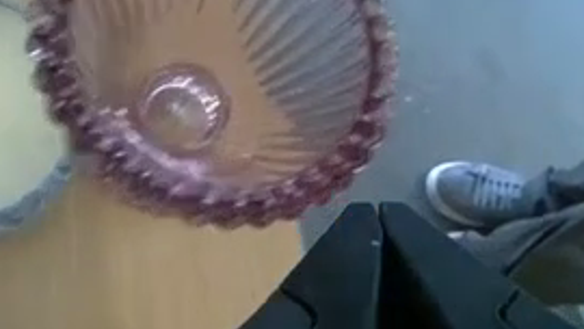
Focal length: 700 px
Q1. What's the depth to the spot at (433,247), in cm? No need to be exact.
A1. I'd say 9 cm.

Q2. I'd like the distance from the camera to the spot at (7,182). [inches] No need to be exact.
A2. I'd estimate 7 in.

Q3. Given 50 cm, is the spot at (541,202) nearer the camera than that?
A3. no

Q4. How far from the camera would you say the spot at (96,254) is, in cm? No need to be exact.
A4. Its depth is about 20 cm.

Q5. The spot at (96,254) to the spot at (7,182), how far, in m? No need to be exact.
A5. That's roughly 0.04 m.

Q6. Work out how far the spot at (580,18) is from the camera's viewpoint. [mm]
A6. I'd say 1531 mm.

